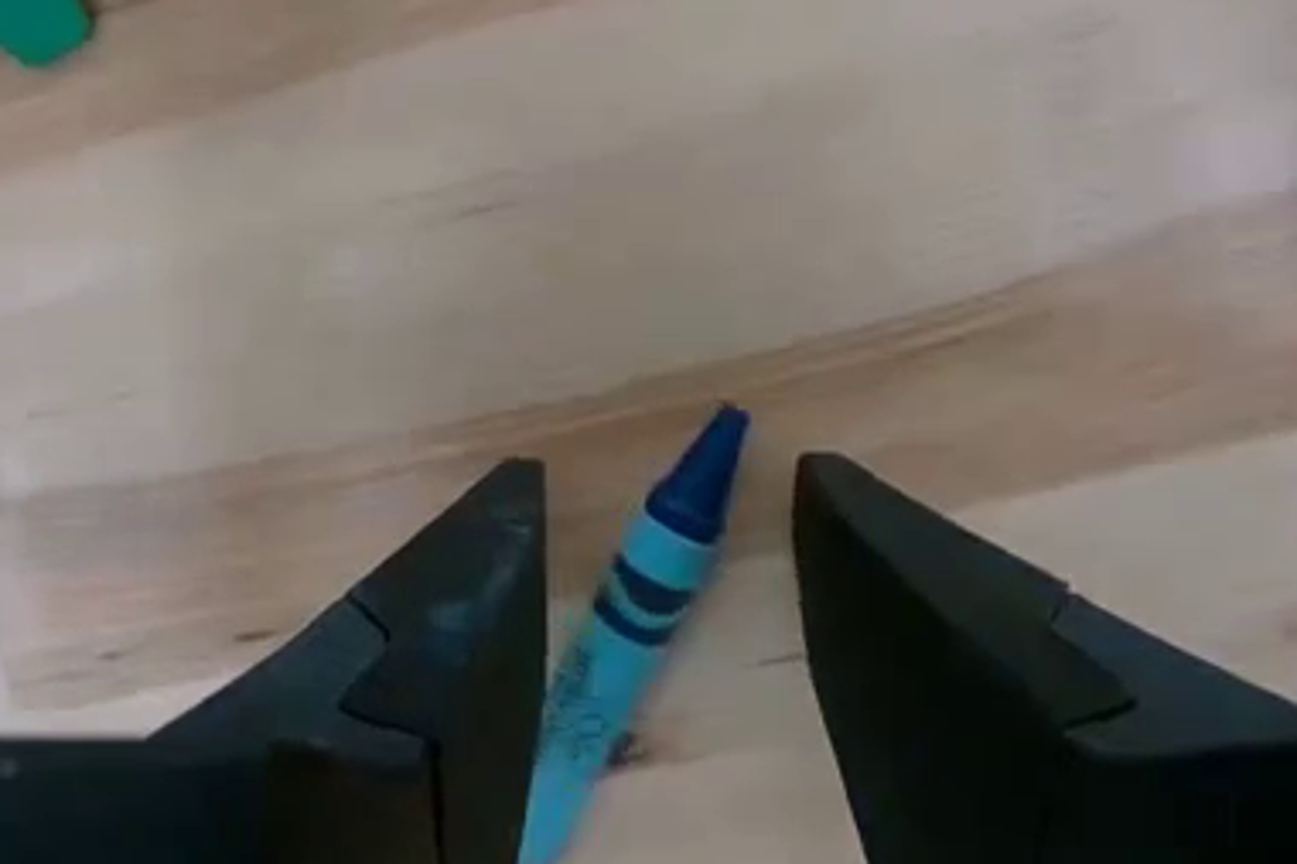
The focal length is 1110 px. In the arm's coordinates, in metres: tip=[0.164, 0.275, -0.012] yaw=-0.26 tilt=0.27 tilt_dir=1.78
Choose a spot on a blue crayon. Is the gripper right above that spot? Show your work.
Blue crayon: at (643, 595)
Going straight down, the gripper lands at: (682, 515)
Gap right in the image ≈ -0.004 m
Gap up in the image ≈ -0.006 m
Image right, in the arm's axes = (cos(yaw), sin(yaw)) = (cos(-0.26), sin(-0.26)) = (0.966, -0.257)
Image up, in the arm's axes = (-sin(yaw), cos(yaw)) = (0.257, 0.966)
Move = gap right × image right + gap up × image up = -0.004 × (0.966, -0.257) + (-0.006) × (0.257, 0.966) = (-0.005, -0.005) m
Target = tip + move = (0.164, 0.275) + (-0.005, -0.005) = (0.159, 0.270) m
Distance to move = √((-0.005)² + (-0.005)²) = 0.007 m
Lined up (within 0.02 m)? 0.007 < 0.02, so yes
